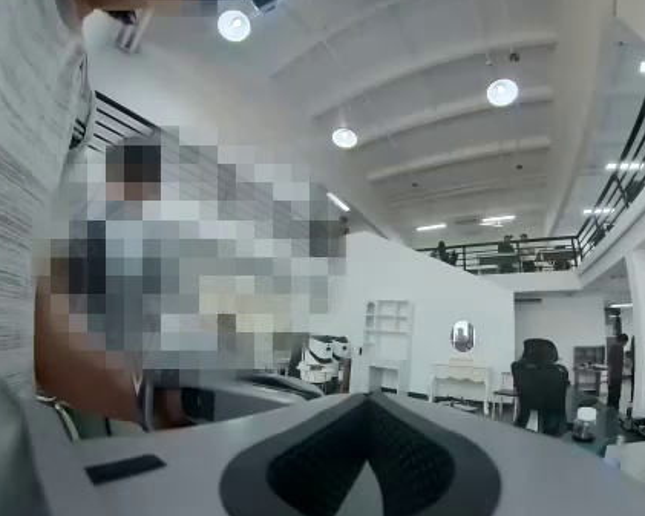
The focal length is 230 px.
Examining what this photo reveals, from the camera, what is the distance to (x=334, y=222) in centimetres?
691.3

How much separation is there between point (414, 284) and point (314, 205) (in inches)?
132.45

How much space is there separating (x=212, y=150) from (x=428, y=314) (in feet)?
18.10

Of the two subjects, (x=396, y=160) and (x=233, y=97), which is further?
(x=396, y=160)

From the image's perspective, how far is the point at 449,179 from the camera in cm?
662.9

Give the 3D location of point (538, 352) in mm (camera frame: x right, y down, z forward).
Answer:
(1589, 700, 1152)

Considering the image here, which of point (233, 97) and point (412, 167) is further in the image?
point (412, 167)

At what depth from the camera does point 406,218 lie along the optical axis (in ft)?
29.55

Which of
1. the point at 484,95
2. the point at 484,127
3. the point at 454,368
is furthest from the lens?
the point at 484,127

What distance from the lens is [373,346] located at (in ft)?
15.34

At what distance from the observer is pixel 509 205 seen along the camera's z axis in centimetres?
662.5

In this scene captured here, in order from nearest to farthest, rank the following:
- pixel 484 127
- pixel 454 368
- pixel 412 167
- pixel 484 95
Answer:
pixel 454 368 < pixel 484 95 < pixel 484 127 < pixel 412 167

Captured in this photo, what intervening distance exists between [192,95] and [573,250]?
30.121ft

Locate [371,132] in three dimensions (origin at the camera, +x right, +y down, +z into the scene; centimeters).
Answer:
(124.5, -354.1, 597.2)

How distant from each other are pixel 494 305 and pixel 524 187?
521.4cm

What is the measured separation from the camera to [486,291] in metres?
3.74

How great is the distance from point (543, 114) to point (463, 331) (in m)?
5.79

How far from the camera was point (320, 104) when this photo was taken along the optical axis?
17.818ft

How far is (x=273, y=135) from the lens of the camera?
5.42 meters

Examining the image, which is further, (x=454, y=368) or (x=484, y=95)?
(x=484, y=95)

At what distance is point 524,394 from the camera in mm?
1202

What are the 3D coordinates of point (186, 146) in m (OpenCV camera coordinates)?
(-2.634, -2.113, 4.043)

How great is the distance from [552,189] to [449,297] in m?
5.08
